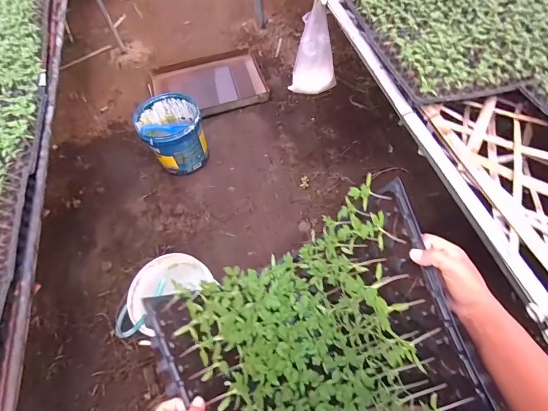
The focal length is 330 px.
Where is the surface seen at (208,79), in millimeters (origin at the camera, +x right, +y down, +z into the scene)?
(-438, -853, 2205)

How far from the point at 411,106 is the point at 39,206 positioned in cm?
96.0

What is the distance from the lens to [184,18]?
2419 mm

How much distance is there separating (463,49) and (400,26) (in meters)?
0.180

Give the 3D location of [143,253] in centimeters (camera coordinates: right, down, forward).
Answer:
(-62.9, 23.2, 159.9)

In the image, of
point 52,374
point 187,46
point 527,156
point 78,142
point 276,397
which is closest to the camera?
point 276,397

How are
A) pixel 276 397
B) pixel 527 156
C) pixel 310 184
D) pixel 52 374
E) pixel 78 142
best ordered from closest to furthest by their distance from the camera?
pixel 276 397 < pixel 527 156 < pixel 52 374 < pixel 310 184 < pixel 78 142

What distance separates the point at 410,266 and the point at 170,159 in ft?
4.656

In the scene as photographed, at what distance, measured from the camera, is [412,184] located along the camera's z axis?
167.9 cm

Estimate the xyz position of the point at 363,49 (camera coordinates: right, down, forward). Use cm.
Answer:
(27.2, -47.3, 97.4)

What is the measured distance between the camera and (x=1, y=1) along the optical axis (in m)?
1.100

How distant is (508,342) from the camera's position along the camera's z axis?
351 millimetres

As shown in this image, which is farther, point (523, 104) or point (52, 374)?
point (52, 374)

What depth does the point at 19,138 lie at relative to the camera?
2.736 ft

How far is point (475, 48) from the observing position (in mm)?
884

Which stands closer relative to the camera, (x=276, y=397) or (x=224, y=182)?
(x=276, y=397)

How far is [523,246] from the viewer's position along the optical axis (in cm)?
61.5

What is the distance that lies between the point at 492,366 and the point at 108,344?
1.443m

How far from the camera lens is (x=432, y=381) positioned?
0.412 m

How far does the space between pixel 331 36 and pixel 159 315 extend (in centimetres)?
215.7

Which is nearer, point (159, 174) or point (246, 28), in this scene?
point (159, 174)

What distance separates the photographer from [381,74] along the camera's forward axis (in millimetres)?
899

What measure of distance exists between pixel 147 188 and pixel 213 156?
38.7 centimetres
